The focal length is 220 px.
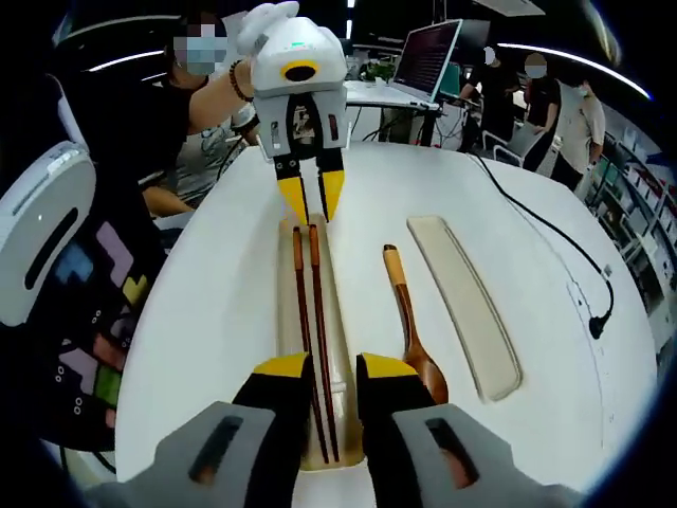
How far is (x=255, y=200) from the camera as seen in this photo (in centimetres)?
31.3

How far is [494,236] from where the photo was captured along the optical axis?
0.27 metres

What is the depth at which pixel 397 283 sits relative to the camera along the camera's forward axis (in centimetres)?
20.6

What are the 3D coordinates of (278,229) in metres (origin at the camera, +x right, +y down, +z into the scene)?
(-0.069, -0.030, 0.267)

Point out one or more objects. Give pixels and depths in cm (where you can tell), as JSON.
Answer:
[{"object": "black cable", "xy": [557, 230]}, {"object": "wooden spoon", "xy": [406, 318], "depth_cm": 18.0}, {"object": "laptop", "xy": [423, 59]}, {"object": "narrow beige cutlery case", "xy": [344, 361], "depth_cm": 16.0}]

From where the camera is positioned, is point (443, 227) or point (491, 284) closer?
point (491, 284)

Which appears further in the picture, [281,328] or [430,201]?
[430,201]

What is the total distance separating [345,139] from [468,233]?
0.21 metres

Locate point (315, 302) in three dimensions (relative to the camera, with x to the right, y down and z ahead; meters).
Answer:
(-0.017, 0.043, 0.196)

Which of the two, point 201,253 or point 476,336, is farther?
point 201,253

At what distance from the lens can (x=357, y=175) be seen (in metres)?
0.36

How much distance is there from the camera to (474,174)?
1.343 feet

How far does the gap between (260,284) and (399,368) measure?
0.16 m

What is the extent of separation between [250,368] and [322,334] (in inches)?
2.63

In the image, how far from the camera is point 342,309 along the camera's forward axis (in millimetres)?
193

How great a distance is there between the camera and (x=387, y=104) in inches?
15.44

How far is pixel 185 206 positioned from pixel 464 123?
2126mm

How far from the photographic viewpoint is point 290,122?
0.18m
